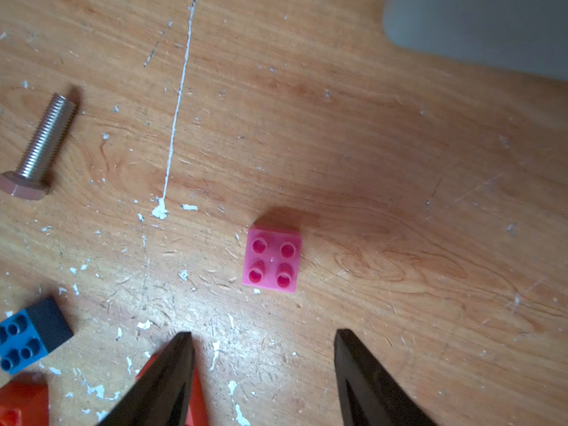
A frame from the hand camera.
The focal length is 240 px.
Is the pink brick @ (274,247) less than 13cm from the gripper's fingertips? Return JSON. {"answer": true}
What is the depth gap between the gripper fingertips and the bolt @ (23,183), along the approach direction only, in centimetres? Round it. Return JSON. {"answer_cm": 8}
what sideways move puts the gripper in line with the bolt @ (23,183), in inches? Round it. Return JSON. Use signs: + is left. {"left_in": 6}
